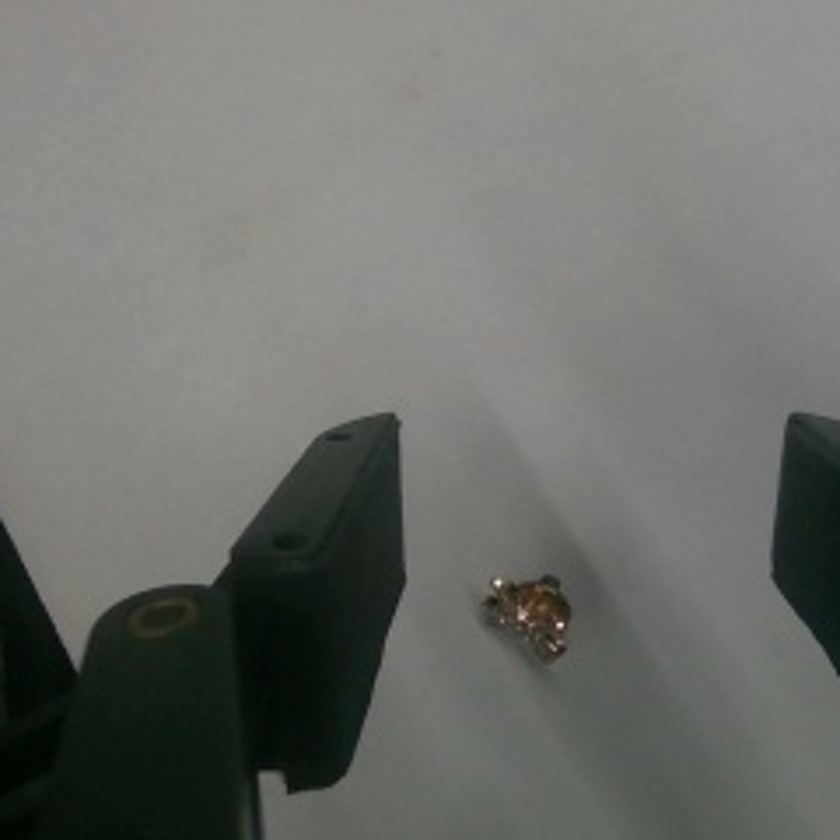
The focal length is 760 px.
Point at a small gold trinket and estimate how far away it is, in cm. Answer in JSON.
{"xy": [530, 607], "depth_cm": 13.0}
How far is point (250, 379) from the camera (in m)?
0.144
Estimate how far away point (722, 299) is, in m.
0.146
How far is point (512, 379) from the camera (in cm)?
14.4
